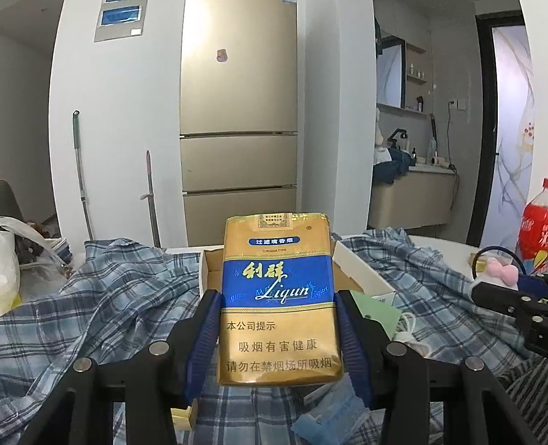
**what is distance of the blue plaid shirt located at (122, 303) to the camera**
31 cm

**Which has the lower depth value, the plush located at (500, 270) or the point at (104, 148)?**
the plush located at (500, 270)

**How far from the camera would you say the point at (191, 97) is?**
102 cm

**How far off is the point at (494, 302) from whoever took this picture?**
14 cm

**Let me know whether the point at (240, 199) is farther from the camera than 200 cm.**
no

